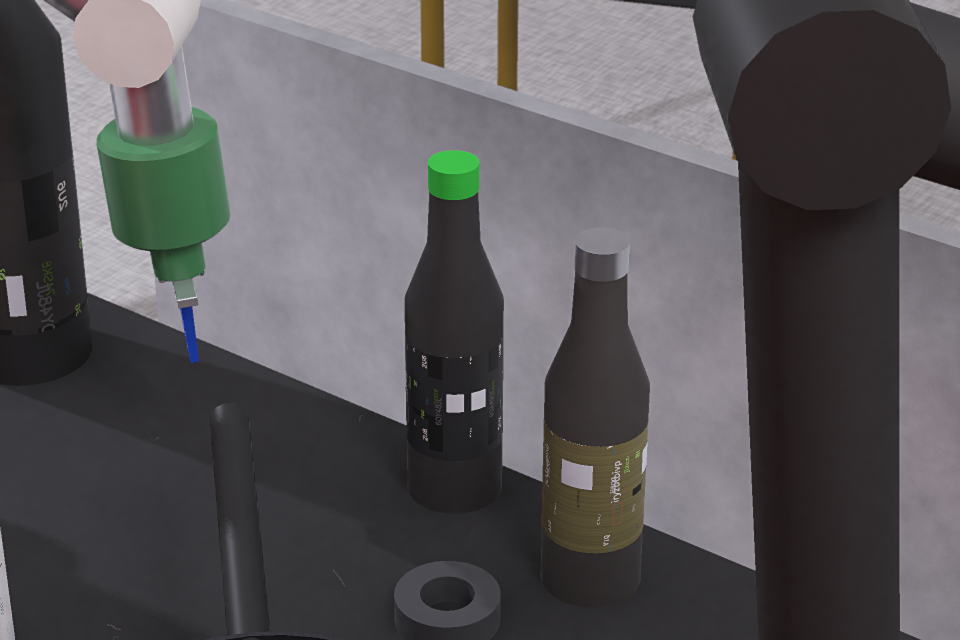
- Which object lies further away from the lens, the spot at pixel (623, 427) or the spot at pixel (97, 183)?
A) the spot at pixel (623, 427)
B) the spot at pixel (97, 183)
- B)
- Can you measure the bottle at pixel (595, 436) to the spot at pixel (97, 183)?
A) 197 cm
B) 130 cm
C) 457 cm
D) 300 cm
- A)
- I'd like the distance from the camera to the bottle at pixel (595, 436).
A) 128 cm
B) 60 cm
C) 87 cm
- A)
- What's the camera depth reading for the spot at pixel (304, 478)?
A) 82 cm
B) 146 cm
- B)
